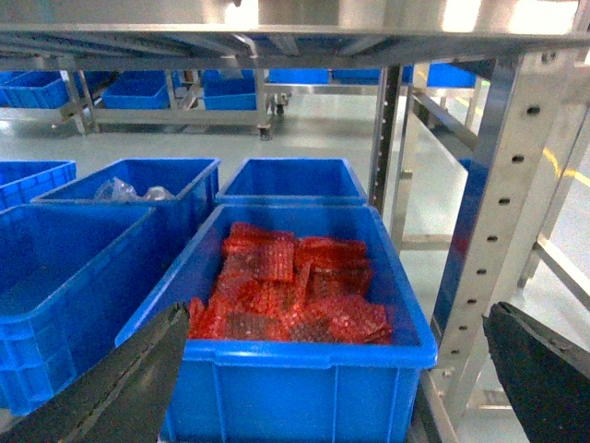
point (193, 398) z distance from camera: 0.422 m
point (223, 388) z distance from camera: 0.412 m
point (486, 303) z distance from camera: 0.490 m
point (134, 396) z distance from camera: 0.073 m
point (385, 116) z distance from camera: 0.996 m
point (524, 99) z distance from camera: 0.366 m
